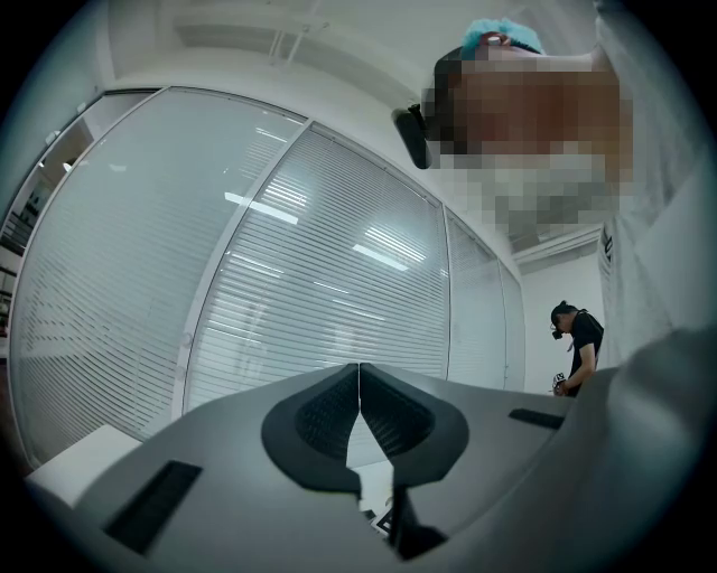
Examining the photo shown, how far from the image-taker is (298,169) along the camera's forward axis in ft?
2.16

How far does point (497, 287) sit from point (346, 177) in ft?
6.06

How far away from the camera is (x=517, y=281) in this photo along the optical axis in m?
2.16

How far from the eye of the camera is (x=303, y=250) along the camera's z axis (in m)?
0.59

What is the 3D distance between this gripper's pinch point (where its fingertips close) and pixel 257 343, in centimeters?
47.9

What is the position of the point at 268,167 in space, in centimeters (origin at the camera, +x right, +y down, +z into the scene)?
(-37.3, -48.1, 56.0)

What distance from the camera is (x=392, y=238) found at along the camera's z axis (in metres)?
0.85

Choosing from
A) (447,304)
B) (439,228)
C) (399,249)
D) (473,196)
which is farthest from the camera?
(473,196)

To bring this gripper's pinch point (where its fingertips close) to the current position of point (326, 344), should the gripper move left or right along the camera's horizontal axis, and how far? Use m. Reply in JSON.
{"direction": "left", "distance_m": 0.122}

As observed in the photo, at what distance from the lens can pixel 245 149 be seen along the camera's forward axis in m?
0.52

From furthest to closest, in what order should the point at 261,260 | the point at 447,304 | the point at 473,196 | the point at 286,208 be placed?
the point at 473,196 > the point at 447,304 > the point at 286,208 > the point at 261,260

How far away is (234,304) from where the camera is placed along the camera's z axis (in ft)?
1.44

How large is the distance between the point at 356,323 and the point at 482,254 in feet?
5.24

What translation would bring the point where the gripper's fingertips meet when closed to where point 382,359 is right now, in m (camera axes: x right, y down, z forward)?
(0.085, 0.255, 0.541)

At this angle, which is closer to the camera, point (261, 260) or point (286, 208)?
point (261, 260)

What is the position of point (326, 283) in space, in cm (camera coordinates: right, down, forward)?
(-12.1, -0.3, 61.1)

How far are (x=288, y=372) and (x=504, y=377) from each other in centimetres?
204.6

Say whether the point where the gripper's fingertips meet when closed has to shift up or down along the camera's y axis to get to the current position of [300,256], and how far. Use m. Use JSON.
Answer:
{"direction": "up", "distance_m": 0.152}

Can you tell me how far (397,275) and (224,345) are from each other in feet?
2.40

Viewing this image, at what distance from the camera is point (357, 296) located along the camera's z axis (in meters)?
0.67

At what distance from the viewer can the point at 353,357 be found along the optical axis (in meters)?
0.59

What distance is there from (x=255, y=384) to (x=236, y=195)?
2.076 feet

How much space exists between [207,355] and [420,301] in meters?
0.90

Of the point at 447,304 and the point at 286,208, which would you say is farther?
the point at 447,304

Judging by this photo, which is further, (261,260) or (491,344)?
(491,344)

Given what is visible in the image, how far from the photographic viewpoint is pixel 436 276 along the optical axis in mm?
972

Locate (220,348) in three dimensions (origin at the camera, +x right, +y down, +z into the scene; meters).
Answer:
(-0.401, 0.186, 0.388)
